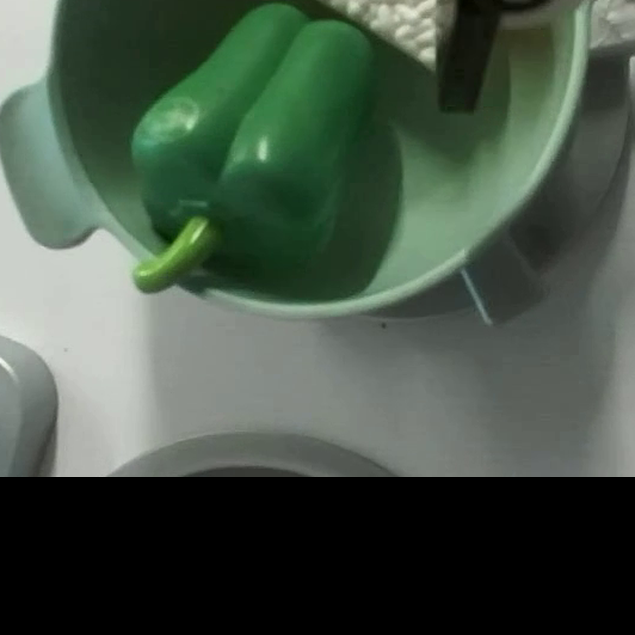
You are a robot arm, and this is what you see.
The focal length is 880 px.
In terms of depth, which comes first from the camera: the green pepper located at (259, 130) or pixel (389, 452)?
The green pepper located at (259, 130)
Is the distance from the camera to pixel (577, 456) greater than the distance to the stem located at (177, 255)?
Yes
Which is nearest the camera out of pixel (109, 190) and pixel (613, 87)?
Pixel (109, 190)
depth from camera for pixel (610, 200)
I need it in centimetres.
24.0cm
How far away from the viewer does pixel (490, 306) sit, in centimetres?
22.5cm
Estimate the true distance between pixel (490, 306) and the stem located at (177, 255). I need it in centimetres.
8.9cm
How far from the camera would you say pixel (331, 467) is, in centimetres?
25.5cm
